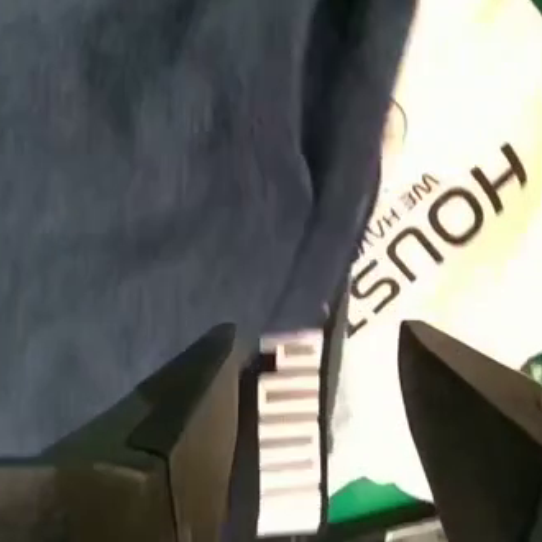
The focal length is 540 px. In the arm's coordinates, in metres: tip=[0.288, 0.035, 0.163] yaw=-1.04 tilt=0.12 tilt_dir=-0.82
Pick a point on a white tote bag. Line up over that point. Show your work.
White tote bag: at (491, 240)
Where the gripper would land: (251, 209)
Gap right in the image ~ 0.127 m
Gap up in the image ~ -0.024 m
Image right, in the arm's axes = (cos(yaw), sin(yaw)) = (cos(-1.04), sin(-1.04)) = (0.506, -0.862)
Image up, in the arm's axes = (-sin(yaw), cos(yaw)) = (0.862, 0.506)
Move = gap right * image right + gap up * image up = 0.127 * (0.506, -0.862) + (-0.024) * (0.862, 0.506) = (0.044, -0.122) m
Target = tip + move = (0.288, 0.035) + (0.044, -0.122) = (0.332, -0.087) m
Distance to move = sqrt(0.044**2 + (-0.122)**2) = 0.130 m
Lined up already (within 0.02 m)? 0.130 >= 0.02, so no
